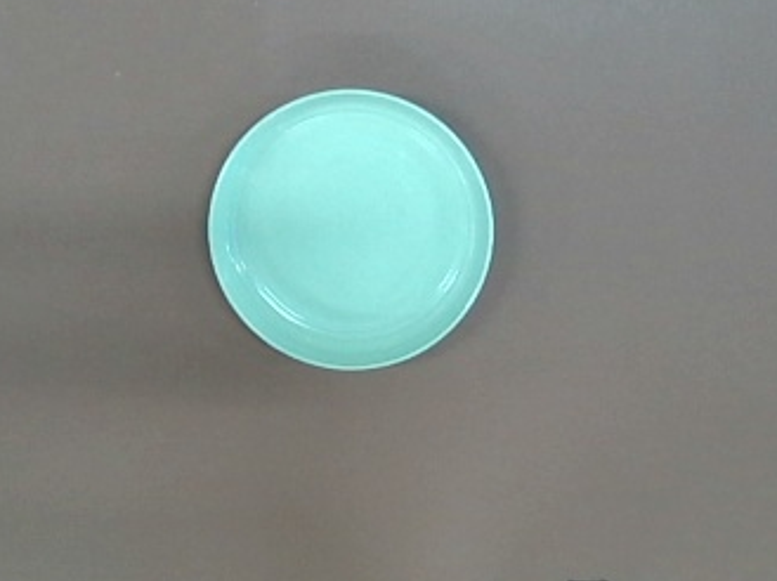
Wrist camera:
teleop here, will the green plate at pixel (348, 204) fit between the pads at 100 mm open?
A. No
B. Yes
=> A.
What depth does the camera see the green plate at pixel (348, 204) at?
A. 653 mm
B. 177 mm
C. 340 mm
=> A.
